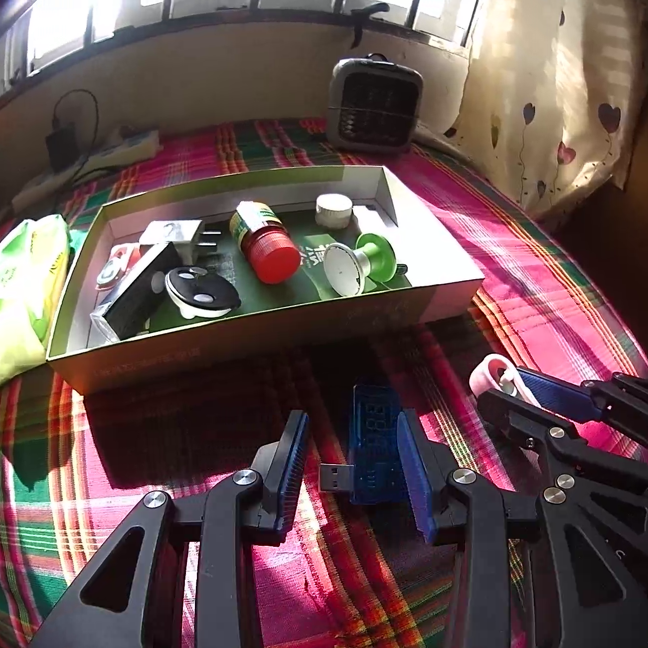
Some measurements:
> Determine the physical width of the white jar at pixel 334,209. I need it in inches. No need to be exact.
1 inch
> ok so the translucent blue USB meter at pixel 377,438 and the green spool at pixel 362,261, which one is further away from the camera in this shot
The green spool
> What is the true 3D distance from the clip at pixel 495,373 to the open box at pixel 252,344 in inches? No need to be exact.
5 inches
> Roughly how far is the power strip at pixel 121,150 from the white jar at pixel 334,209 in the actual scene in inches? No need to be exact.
13 inches
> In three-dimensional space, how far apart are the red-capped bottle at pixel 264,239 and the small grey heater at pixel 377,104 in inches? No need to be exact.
11 inches
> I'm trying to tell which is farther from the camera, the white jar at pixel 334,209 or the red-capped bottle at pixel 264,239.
The white jar
